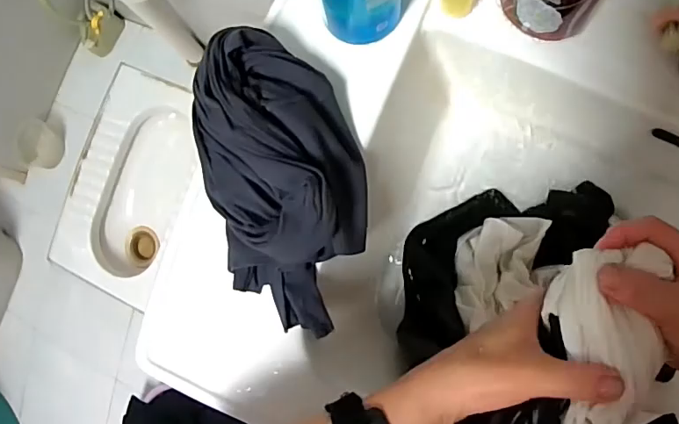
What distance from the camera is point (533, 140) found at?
0.55 meters

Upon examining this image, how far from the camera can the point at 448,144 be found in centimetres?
55.7

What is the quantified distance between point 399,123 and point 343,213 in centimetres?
12.2

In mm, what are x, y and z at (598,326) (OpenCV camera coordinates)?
(146, 69, 282)

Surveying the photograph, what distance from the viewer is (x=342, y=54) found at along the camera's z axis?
0.44 meters

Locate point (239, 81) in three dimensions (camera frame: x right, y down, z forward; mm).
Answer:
(-79, -96, 396)

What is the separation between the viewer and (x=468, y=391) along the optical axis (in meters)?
0.29

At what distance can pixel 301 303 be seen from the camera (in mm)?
411

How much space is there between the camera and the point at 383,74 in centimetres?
43.6

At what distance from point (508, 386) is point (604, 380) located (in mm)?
55

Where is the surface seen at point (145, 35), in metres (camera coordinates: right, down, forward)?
(-0.579, -0.482, 1.421)

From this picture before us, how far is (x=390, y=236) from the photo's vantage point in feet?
1.76

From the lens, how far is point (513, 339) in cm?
30.3

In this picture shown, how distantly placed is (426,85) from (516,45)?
9.5 cm

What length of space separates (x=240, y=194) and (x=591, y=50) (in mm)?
322

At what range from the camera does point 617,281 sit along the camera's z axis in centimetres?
28.5
